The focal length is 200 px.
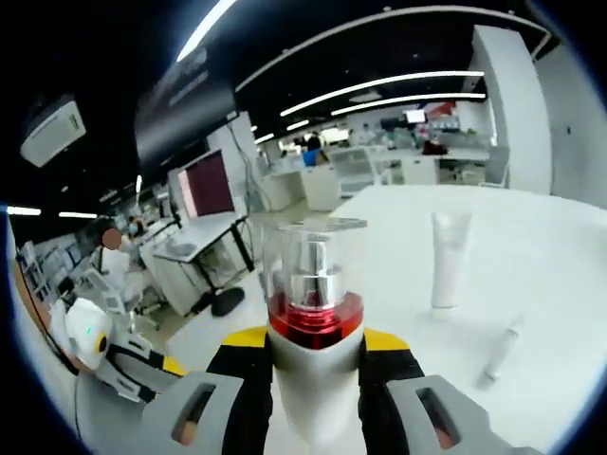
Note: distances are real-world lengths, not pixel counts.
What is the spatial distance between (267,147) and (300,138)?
90.0cm

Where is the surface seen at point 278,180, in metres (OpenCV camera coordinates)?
(-0.698, -1.050, 3.527)

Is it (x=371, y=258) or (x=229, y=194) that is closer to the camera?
(x=371, y=258)

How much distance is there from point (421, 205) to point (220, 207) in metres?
0.749

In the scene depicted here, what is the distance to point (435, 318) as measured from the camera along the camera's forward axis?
275 mm

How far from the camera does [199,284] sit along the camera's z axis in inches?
62.20

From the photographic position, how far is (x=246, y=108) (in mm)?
3805

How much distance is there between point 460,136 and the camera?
2792 mm

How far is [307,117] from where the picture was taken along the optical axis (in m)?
4.713

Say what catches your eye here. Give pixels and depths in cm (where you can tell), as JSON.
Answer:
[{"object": "white pump bottle", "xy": [314, 332], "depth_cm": 7.1}, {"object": "tube", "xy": [449, 258], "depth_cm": 21.7}, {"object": "seated person", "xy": [104, 250]}, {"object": "slim bottle", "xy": [503, 353]}, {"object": "white table", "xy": [531, 247]}]

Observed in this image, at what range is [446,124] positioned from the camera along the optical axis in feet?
11.778

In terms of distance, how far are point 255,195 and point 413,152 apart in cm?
300.6

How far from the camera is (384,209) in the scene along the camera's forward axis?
75.3 centimetres

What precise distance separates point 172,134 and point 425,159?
7.650 ft

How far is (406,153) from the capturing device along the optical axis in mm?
2430

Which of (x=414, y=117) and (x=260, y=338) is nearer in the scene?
(x=260, y=338)

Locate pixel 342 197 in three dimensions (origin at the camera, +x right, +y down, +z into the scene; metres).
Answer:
(0.280, -0.429, 2.099)
